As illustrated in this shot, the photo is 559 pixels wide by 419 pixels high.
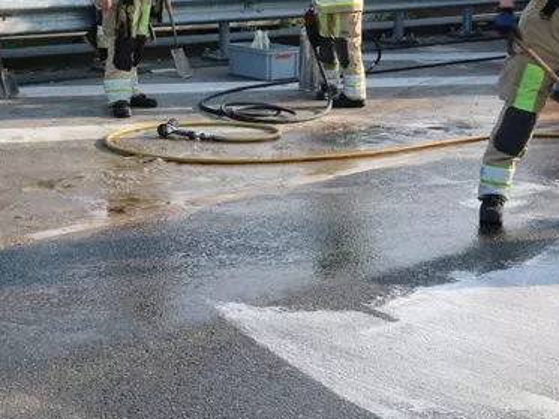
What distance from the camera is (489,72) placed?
1137 cm

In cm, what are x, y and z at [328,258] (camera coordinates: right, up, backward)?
(23, -23, -520)

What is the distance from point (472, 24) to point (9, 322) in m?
11.6

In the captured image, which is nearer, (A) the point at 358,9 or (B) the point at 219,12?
(A) the point at 358,9

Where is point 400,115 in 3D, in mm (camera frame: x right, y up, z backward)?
(984, 759, -8954)

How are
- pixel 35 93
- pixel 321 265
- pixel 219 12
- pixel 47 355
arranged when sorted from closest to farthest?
pixel 47 355
pixel 321 265
pixel 35 93
pixel 219 12

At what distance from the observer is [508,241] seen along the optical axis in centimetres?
550

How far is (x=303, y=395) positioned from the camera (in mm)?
3736

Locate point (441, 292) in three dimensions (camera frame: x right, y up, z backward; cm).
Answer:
(69, -36, -475)

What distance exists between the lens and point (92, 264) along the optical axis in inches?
200

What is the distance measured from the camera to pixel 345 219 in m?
5.89

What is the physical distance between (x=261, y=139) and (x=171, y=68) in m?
3.68

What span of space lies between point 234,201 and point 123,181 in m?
0.79

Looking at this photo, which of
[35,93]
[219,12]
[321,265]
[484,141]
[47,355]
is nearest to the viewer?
[47,355]

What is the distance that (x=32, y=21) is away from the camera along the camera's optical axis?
9672 mm

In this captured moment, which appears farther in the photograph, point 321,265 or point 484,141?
point 484,141

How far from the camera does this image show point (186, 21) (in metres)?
10.9

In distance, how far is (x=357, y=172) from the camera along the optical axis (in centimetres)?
698

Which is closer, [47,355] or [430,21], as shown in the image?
[47,355]

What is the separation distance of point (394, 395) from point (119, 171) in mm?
3525

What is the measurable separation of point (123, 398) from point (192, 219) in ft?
7.32

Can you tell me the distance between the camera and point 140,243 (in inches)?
213

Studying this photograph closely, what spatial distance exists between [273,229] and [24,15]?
15.8 ft
